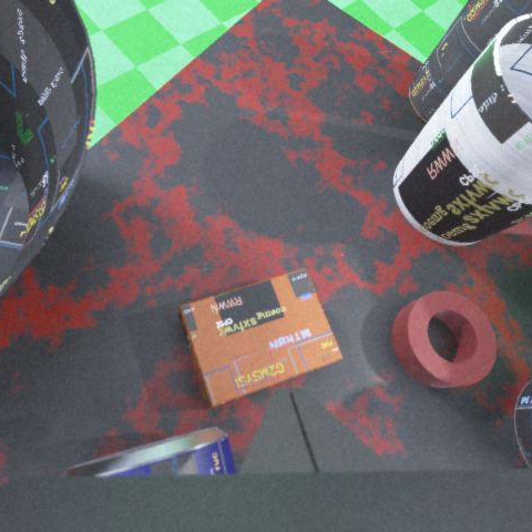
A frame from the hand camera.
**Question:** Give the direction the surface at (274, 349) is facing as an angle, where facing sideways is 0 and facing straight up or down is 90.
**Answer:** 90 degrees

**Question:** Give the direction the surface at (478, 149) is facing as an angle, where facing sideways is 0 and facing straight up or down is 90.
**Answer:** 1 degree

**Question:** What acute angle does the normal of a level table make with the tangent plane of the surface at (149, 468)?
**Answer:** 86 degrees

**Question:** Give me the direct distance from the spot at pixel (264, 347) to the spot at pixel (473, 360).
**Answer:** 13 cm

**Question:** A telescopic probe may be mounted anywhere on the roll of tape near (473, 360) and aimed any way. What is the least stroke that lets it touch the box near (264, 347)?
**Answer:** 5 cm

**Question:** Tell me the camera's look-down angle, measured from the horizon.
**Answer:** 66 degrees

